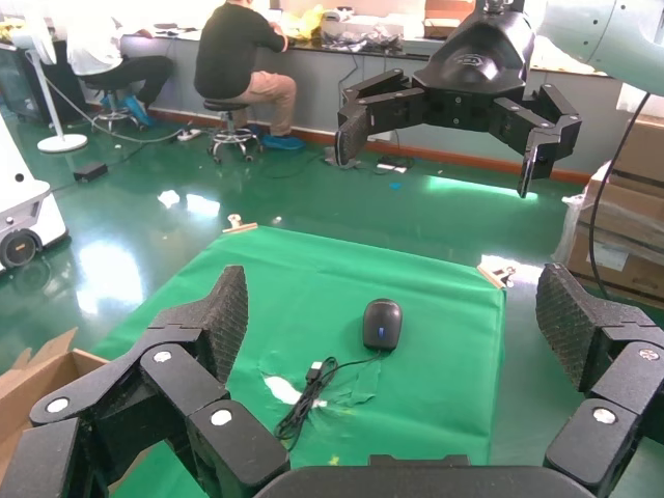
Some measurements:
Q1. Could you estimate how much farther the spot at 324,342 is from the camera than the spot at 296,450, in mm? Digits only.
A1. 156

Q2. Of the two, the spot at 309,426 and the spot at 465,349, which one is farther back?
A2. spot at 465,349

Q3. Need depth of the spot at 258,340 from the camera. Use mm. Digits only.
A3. 733

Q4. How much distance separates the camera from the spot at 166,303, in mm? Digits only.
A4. 818

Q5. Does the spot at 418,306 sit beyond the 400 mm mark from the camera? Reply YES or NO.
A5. YES.

